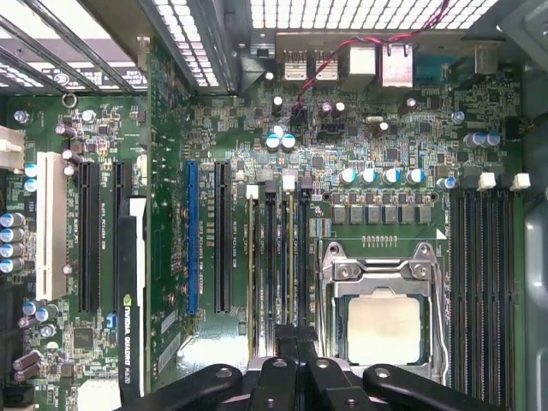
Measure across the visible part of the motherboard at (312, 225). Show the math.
Actual size ≈ 31.0 cm
Edges: (20, 226), (521, 225)
Size in the image = √((521 - 20)² + (226 - 225)²) = 501 px
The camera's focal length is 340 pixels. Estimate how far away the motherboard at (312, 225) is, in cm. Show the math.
Depth = focal length · actual size / size in the image = 340 · 31.0 / 501 = 21.0 cm
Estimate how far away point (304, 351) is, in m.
0.131
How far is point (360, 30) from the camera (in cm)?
17.5
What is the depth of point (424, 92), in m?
0.211
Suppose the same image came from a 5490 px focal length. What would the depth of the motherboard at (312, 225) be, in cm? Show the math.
Depth = focal length · actual size / size in the image = 5490 · 31.0 / 501 = 339.7 cm
